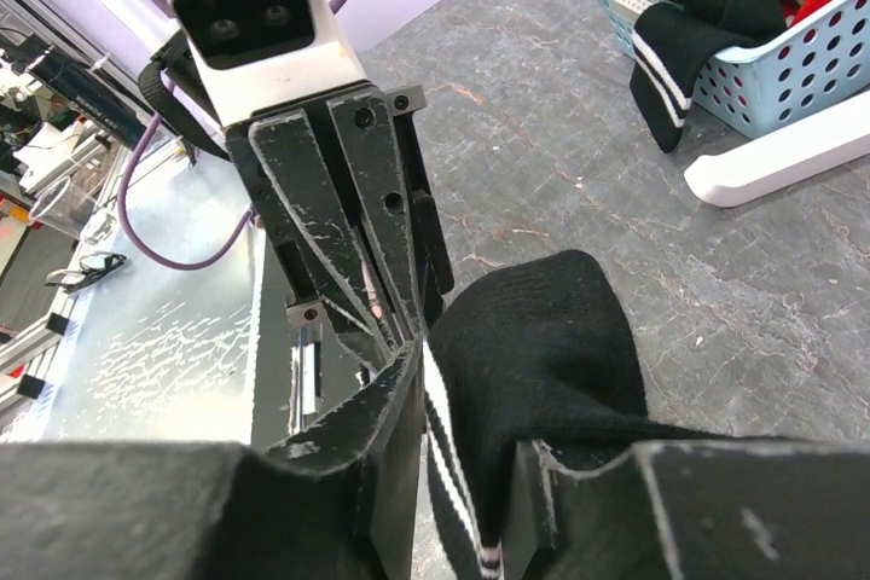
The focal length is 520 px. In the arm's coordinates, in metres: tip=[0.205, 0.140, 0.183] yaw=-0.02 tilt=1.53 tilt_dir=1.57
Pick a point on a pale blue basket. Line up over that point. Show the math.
Pale blue basket: at (764, 85)
Going straight down, the gripper lands at: (612, 500)
Gap right in the image ≈ 0.138 m
Gap up in the image ≈ 0.198 m
Image right, in the arm's axes = (cos(yaw), sin(yaw)) = (cos(-0.02), sin(-0.02)) = (1.000, -0.020)
Image up, in the arm's axes = (-sin(yaw), cos(yaw)) = (0.020, 1.000)
Move = gap right * image right + gap up * image up = 0.138 * (1.000, -0.020) + 0.198 * (0.020, 1.000) = (0.142, 0.195) m
Goal = tip + move = (0.205, 0.140) + (0.142, 0.195) = (0.347, 0.335) m
Length of the move = sqrt(0.142^2 + 0.195^2) = 0.241 m
Lined up before the move (within 0.02 m)? 0.241 >= 0.02, so no
